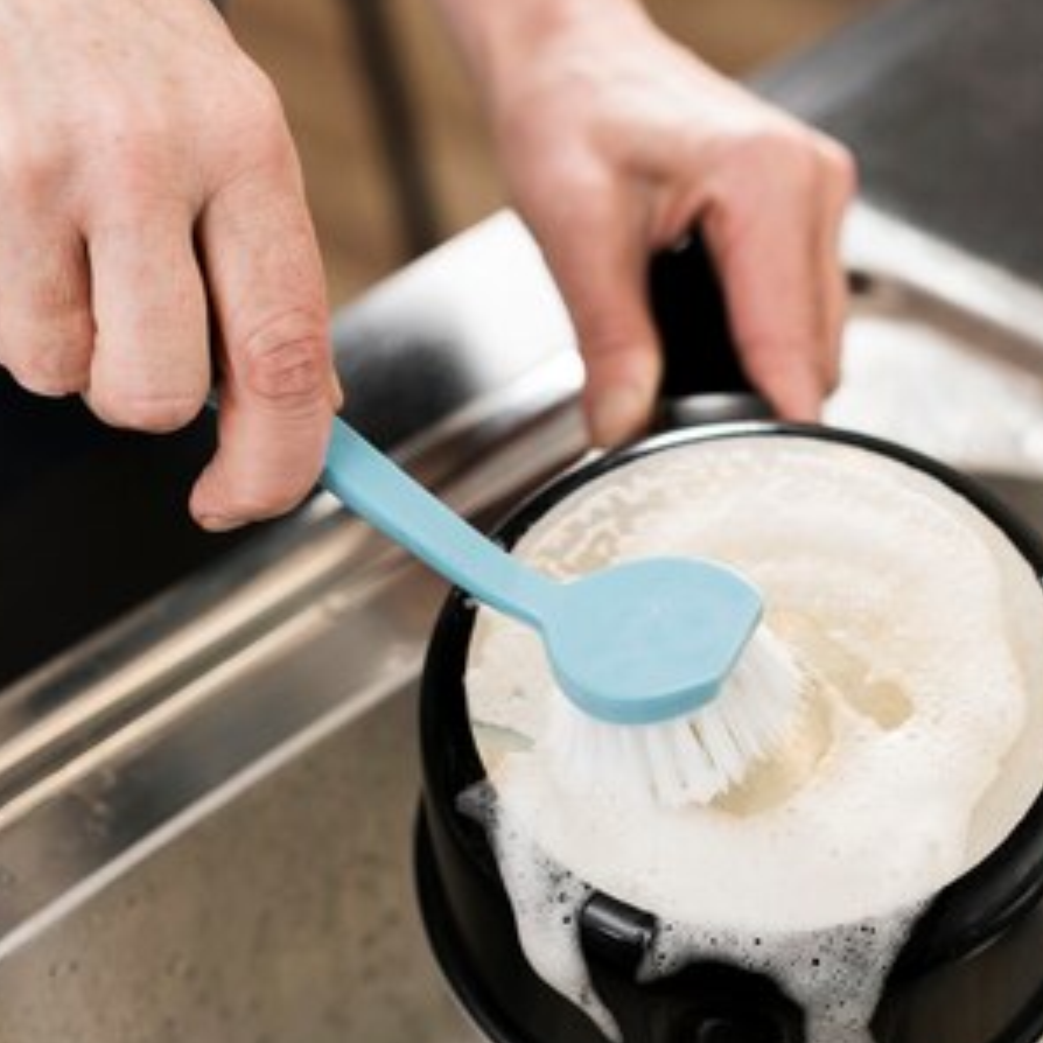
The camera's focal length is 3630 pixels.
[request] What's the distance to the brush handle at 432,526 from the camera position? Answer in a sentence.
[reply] The z-distance from the camera to the brush handle at 432,526 is 94.7 cm.
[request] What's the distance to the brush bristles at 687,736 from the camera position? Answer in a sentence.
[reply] The z-distance from the camera to the brush bristles at 687,736 is 90.7 cm.
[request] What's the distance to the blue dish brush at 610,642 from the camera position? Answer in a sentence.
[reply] The z-distance from the camera to the blue dish brush at 610,642 is 91.8 cm.
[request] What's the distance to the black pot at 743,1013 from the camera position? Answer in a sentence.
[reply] The z-distance from the camera to the black pot at 743,1013 is 90.4 cm.
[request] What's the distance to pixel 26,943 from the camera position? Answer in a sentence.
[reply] The z-distance from the camera to pixel 26,943 is 105.8 cm.
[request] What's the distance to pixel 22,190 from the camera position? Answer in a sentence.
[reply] The z-distance from the camera to pixel 22,190 is 89.3 cm.
